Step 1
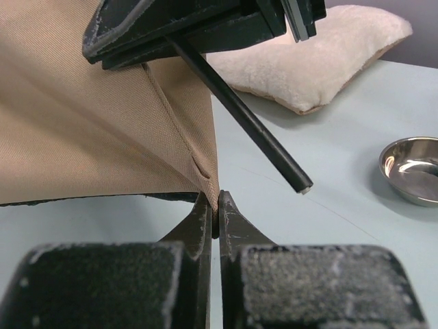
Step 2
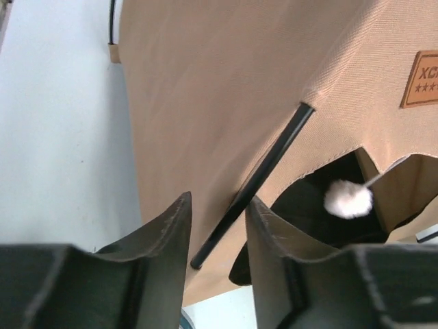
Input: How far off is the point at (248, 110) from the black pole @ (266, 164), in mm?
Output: Approximately 37 millimetres.
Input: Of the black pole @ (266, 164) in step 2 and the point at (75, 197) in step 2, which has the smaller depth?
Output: the black pole @ (266, 164) in step 2
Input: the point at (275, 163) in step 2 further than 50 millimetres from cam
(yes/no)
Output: Yes
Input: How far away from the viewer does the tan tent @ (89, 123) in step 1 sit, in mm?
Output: The depth is 156 millimetres.
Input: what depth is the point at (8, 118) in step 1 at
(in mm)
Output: 178 millimetres.
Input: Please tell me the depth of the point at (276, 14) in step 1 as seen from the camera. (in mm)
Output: I'd estimate 96 millimetres.
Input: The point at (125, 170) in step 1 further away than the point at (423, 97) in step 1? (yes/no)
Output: No
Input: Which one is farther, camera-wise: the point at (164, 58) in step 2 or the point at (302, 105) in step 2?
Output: My answer is the point at (164, 58) in step 2.
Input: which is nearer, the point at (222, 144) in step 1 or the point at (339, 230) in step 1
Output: That's the point at (339, 230) in step 1.
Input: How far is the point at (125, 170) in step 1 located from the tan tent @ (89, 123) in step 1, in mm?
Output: My estimate is 34 millimetres.
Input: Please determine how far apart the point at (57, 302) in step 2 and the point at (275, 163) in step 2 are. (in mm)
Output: About 102 millimetres apart.
